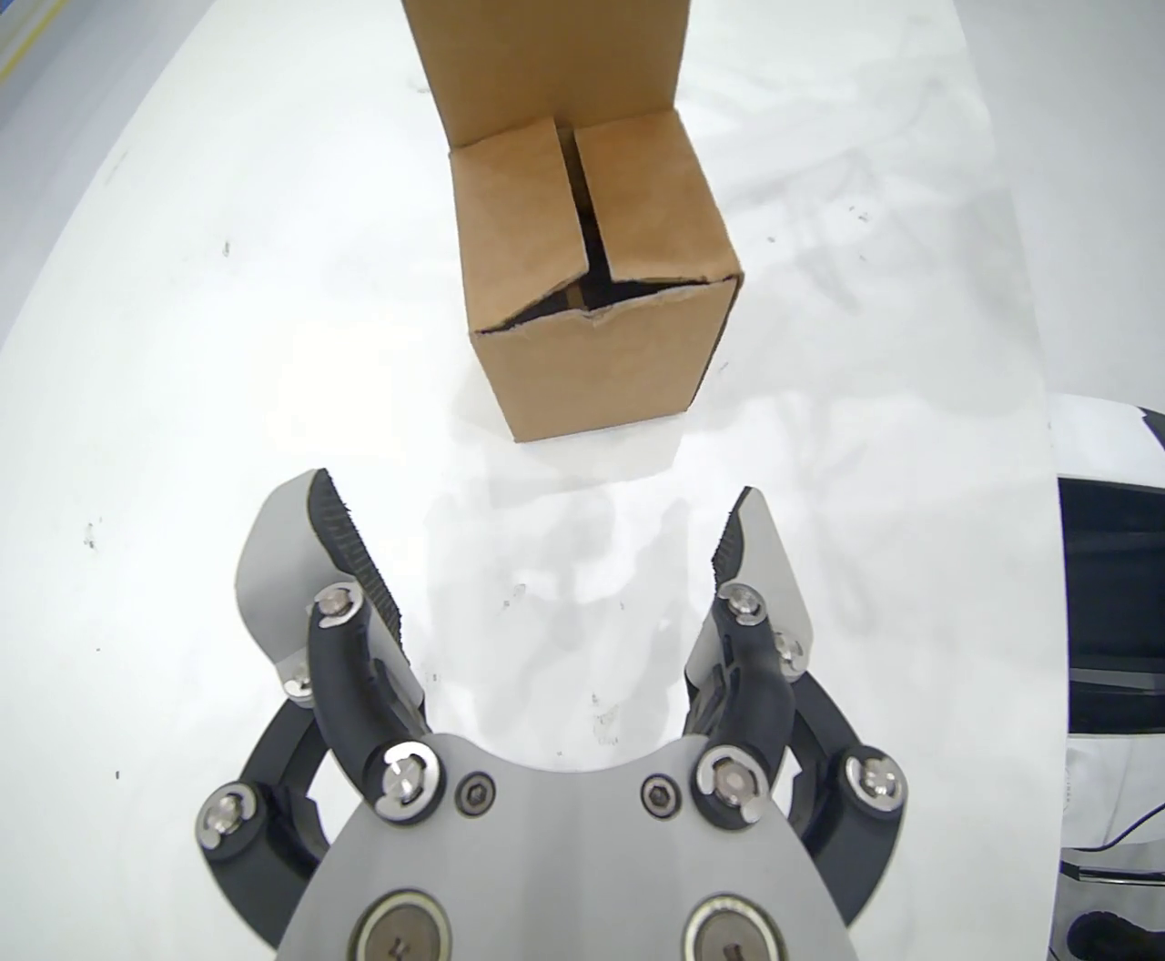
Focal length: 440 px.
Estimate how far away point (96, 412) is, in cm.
22.1
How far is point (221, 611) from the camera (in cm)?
19.1
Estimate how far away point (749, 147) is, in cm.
24.2
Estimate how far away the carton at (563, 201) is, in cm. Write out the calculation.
True span ≈ 8.0 cm
Opposite edges: (457, 223), (703, 174)
Span in the image = √((703 − 457)² + (223 − 174)²) = 251 px
Depth = focal length × true span / span in the image = 440 × 8.0 / 251 = 14.0 cm
